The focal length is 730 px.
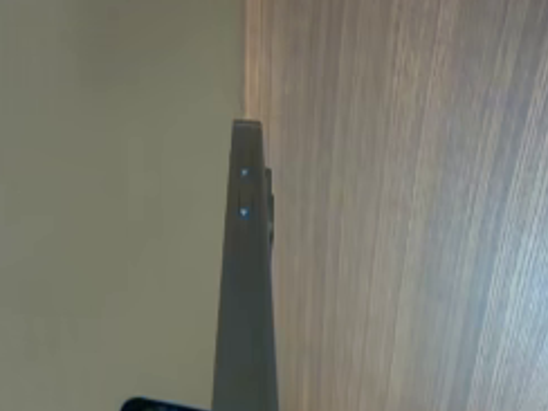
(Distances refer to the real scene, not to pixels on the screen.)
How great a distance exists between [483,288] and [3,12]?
0.337 metres

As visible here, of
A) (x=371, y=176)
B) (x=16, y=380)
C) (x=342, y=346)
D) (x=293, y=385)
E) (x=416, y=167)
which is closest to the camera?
(x=416, y=167)

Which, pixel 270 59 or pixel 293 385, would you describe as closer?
pixel 270 59

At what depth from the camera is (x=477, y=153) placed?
436mm

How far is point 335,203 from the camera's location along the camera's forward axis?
550mm

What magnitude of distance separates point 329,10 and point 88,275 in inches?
10.36

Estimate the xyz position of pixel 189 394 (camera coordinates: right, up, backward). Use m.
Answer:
(-0.085, -0.189, -0.715)

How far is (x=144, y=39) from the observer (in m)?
0.502

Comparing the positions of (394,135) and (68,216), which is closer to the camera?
(394,135)

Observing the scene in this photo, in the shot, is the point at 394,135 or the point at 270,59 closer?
the point at 394,135

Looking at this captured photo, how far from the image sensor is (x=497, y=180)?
1.412 ft

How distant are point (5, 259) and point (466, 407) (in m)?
0.340

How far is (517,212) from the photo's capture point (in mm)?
428

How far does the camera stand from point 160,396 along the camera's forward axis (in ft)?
2.241

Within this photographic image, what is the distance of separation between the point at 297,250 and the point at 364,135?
141mm

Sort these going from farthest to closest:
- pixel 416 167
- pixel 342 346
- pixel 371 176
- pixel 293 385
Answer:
pixel 293 385
pixel 342 346
pixel 371 176
pixel 416 167

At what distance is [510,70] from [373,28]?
0.098 m

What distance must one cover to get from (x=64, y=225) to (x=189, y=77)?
0.465 ft

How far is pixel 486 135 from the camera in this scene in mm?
427

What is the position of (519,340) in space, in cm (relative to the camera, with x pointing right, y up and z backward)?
(15.3, -8.5, -45.8)

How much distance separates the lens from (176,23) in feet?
1.689

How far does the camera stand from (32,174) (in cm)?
48.4

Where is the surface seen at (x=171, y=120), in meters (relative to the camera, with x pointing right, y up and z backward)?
(-0.077, 0.063, -0.549)
